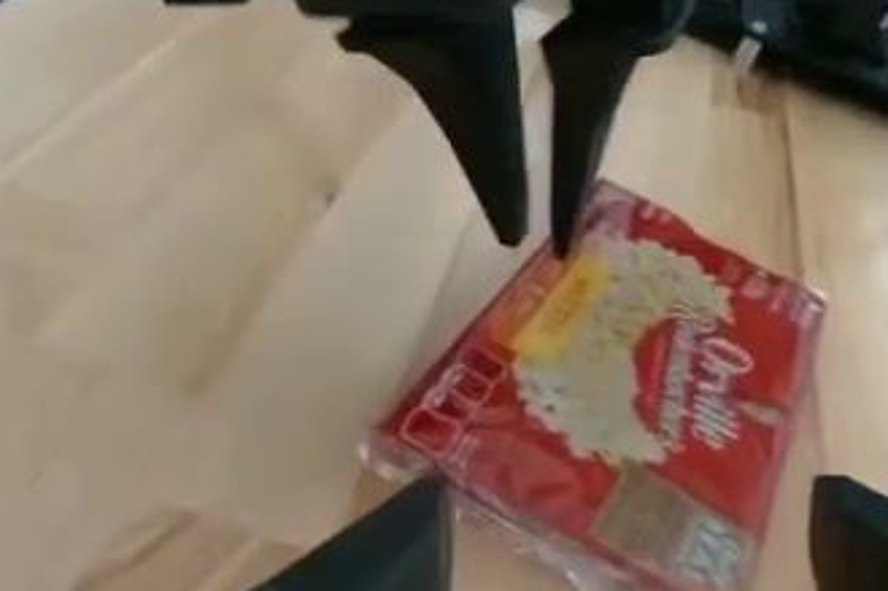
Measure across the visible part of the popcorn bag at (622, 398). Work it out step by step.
Real size ≈ 10.5 cm
Edges: (483, 311), (774, 493)
Size in pixels = √((774 − 483)² + (493 − 311)²) = 343 px
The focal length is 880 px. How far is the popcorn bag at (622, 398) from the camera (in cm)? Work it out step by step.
Distance = focal length × real size / size in pixels = 880 × 10.5 / 343 = 26.9 cm
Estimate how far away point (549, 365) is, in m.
0.266
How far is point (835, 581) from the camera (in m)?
0.097
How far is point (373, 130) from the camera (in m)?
0.339
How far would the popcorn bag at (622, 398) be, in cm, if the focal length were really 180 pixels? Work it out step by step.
Distance = focal length × real size / size in pixels = 180 × 10.5 / 343 = 5.5 cm
